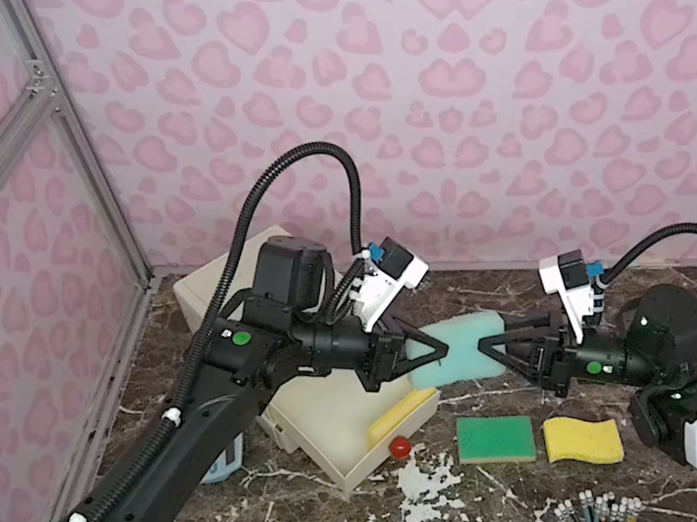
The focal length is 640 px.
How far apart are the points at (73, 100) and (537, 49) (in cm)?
71.2
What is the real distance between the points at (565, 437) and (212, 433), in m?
0.622
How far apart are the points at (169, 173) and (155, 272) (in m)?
0.247
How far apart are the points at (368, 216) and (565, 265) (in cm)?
60.0
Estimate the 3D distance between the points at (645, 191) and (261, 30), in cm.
69.5
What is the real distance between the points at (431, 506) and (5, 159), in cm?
73.4
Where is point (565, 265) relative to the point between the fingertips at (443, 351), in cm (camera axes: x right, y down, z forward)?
12.2, -9.1, -5.9
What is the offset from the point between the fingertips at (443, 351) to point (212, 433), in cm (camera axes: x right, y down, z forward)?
-19.1, 5.5, -21.0
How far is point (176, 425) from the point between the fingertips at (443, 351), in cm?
31.3
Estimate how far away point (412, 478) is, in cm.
95.4
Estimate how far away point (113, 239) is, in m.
1.171
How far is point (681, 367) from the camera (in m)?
0.646
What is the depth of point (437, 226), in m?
1.213
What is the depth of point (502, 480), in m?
0.956
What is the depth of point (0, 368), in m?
0.878
